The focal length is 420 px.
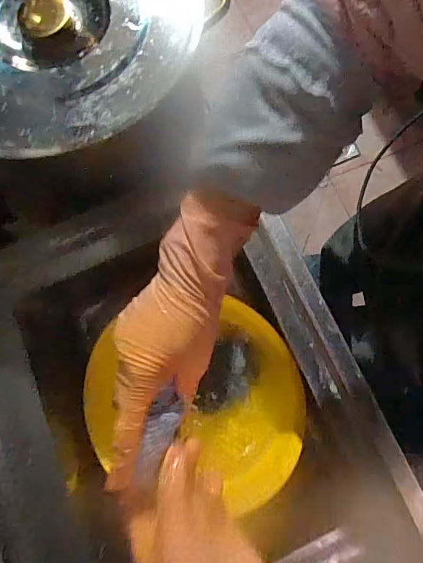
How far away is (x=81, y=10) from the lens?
18.06 inches

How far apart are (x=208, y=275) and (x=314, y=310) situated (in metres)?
0.266

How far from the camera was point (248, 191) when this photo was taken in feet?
0.955

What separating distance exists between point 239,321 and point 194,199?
388 millimetres

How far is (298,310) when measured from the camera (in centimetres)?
54.6

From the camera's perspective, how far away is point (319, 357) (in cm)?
53.2

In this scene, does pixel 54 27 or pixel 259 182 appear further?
pixel 54 27

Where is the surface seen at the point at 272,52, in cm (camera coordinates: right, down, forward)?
(4.1, -15.5, 25.8)

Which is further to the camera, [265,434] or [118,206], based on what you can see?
[265,434]

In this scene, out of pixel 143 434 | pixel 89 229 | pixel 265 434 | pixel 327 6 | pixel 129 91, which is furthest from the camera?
pixel 265 434

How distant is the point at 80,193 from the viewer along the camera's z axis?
1.905 feet

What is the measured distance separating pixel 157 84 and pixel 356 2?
0.263 meters

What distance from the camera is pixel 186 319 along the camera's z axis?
0.326 m

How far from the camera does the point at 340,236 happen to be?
84.7cm

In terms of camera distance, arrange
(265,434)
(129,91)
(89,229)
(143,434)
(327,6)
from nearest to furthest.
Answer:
(327,6), (143,434), (129,91), (89,229), (265,434)

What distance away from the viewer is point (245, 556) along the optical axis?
13.15 inches

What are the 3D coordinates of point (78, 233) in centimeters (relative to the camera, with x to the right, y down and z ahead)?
(-17.9, -7.0, 57.6)

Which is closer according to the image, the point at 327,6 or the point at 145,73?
the point at 327,6

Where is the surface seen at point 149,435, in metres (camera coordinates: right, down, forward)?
(-0.044, 0.108, 0.333)

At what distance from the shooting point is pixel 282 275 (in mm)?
554

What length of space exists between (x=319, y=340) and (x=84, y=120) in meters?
0.379

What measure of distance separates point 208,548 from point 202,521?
18 mm

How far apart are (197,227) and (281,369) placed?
411 mm
